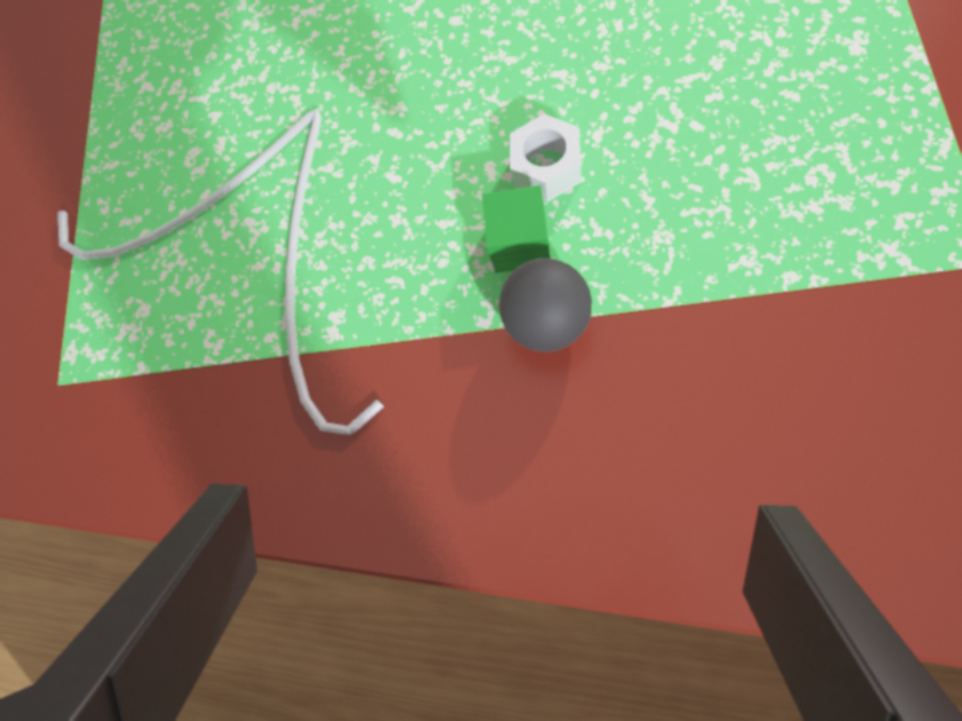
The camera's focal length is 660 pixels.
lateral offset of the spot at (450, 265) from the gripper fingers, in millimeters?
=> left: 27
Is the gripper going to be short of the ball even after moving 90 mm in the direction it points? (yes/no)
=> yes
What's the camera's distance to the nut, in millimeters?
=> 319
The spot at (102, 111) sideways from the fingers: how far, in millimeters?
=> left: 233
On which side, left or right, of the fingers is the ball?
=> right
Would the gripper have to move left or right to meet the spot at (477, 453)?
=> left
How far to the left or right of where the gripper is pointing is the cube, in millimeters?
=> right: 4
